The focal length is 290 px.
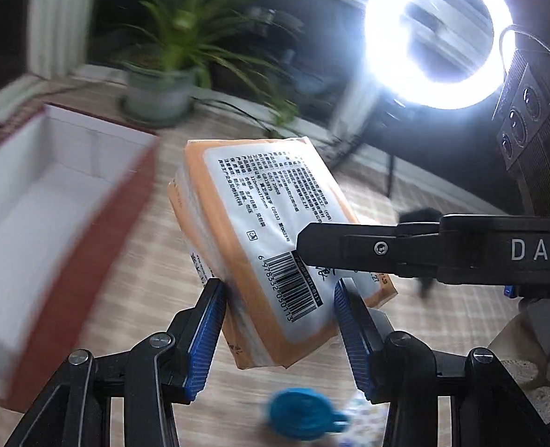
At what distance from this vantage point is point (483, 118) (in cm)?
55.1

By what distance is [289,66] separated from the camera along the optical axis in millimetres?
533

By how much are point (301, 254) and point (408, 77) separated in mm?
403

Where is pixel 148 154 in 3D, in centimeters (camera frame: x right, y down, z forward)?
(-13.8, -7.3, 28.3)

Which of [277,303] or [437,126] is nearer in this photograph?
[277,303]

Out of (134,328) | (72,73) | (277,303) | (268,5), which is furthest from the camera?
(72,73)

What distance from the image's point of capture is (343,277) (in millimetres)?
118

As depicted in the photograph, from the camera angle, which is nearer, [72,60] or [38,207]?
[38,207]

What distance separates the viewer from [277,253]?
123 millimetres

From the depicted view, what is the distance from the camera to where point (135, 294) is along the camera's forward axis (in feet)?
0.904

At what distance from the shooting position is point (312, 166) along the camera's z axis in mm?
153

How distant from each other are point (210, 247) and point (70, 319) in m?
0.179

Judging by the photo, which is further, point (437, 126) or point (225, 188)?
point (437, 126)

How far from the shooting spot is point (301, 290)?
0.120 m

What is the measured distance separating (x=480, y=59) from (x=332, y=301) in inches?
23.18

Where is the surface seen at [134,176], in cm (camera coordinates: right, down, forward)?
(-14.4, -4.7, 26.5)

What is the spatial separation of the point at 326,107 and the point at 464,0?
1.309 feet

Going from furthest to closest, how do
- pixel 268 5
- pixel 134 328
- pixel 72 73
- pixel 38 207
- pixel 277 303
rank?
pixel 72 73 → pixel 268 5 → pixel 38 207 → pixel 134 328 → pixel 277 303

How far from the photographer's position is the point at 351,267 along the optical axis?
0.109 metres

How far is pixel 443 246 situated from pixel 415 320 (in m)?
0.370

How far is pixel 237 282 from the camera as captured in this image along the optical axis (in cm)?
11.4

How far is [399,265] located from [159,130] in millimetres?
484

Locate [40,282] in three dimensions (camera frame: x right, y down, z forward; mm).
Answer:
(-256, 66, 231)
